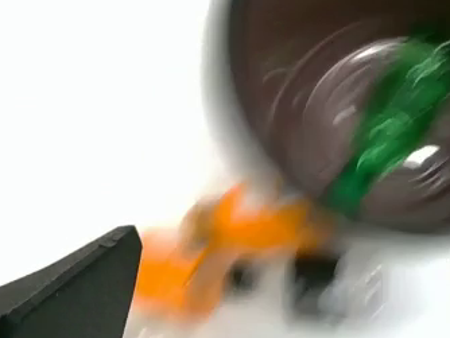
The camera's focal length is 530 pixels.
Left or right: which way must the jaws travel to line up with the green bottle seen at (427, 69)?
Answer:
right
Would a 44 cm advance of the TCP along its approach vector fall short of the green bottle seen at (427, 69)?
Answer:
no
